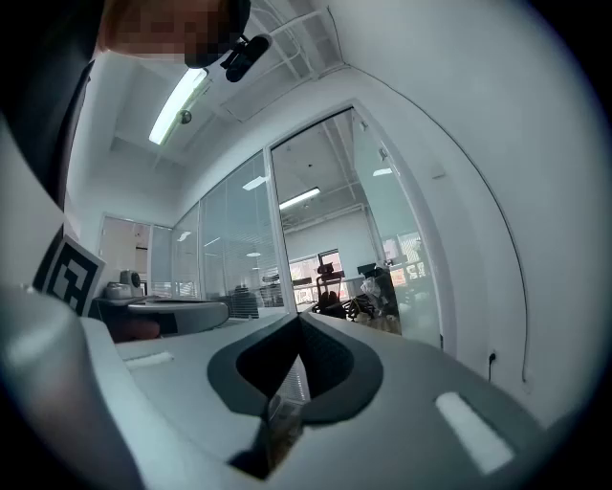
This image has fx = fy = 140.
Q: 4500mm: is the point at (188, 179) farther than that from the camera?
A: No.
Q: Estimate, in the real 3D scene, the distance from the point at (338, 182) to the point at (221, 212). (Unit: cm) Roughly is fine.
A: 360cm.
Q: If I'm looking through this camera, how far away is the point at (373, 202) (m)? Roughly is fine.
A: 1.50m.
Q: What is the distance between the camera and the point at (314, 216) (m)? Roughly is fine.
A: 5.03m.
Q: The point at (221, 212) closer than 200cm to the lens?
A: Yes.
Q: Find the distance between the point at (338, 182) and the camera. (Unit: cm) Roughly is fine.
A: 411cm.
